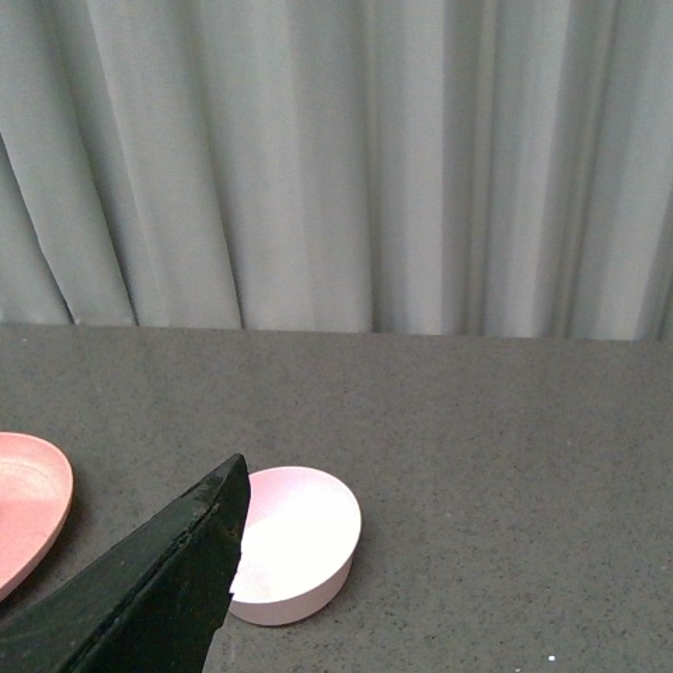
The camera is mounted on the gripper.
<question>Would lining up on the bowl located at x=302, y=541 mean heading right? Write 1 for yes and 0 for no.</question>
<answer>0</answer>
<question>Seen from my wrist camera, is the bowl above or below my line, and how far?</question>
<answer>29.0 cm down</answer>
